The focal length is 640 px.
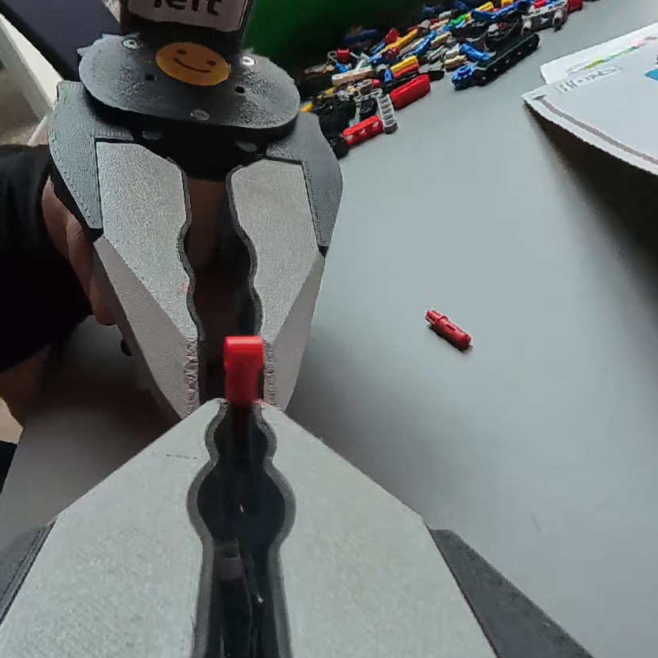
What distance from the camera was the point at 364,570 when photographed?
84mm

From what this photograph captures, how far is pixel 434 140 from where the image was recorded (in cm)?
38.2

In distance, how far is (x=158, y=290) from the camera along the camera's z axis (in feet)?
0.550

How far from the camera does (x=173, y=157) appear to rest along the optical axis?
22.2cm

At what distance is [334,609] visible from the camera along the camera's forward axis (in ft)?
0.250

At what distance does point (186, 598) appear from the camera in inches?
2.96

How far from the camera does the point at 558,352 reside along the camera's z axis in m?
0.229

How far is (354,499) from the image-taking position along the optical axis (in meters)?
0.100
